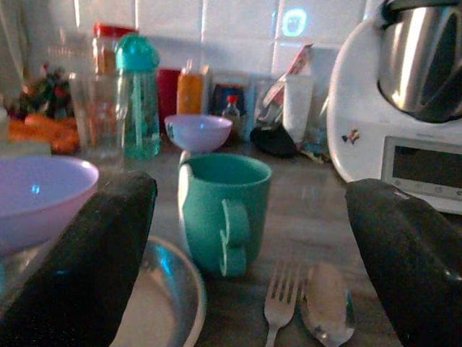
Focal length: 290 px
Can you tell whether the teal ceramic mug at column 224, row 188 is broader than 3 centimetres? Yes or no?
yes

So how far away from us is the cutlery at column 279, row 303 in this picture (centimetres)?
approximately 21.9 centimetres

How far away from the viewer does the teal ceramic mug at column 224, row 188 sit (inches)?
approximately 8.3 inches

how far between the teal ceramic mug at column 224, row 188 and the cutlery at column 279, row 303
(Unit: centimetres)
approximately 9.7 centimetres

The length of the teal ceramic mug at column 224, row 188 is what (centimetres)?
approximately 10.8 centimetres

